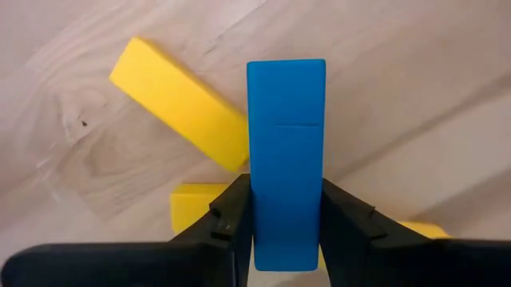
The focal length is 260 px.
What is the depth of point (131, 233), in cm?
16.1
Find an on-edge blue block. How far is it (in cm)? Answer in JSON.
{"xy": [286, 82], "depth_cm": 8.2}
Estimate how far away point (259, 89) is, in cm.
8.3
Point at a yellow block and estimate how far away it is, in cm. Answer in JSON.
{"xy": [148, 75], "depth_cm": 12.0}
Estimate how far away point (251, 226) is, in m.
0.089
